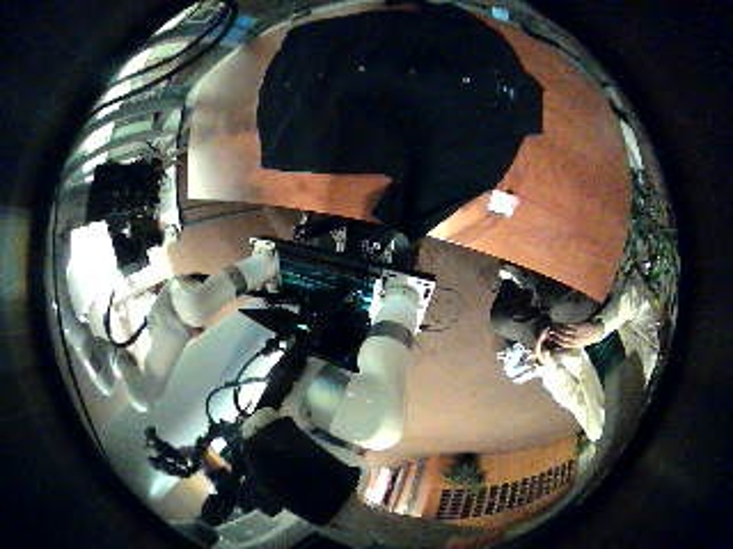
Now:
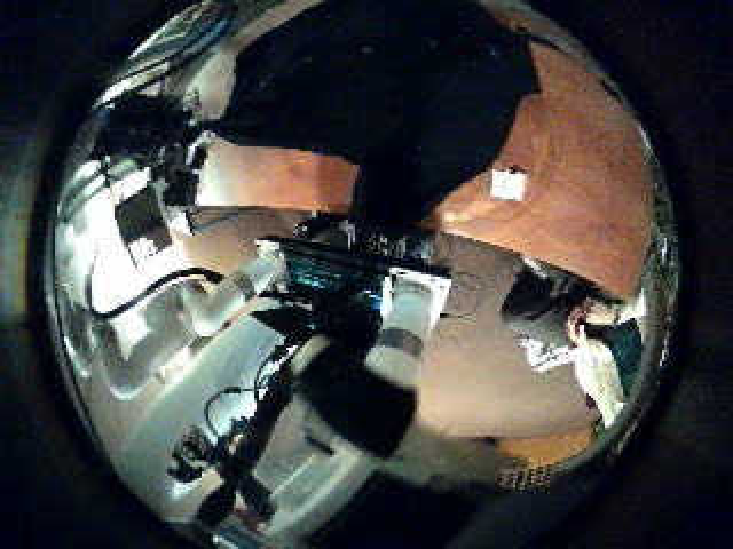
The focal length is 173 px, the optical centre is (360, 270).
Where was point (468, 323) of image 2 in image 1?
[447, 337]
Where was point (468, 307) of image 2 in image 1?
[447, 321]
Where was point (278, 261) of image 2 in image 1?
[271, 261]
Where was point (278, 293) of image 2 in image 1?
[268, 294]
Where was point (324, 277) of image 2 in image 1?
[315, 278]
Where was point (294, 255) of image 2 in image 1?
[287, 255]
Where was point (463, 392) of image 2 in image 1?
[442, 406]
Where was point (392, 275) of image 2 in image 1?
[383, 277]
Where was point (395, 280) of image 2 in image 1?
[385, 282]
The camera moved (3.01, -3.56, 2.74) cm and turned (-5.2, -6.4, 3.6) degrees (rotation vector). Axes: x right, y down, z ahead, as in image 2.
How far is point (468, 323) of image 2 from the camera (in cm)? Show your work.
In image 1: (447, 337)
Lens distortion: too large to triangulate
Depth by eye ≈ 113.5 cm
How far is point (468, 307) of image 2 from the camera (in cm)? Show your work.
In image 1: (447, 321)
Lens distortion: too large to triangulate
Depth by eye ≈ 107.8 cm
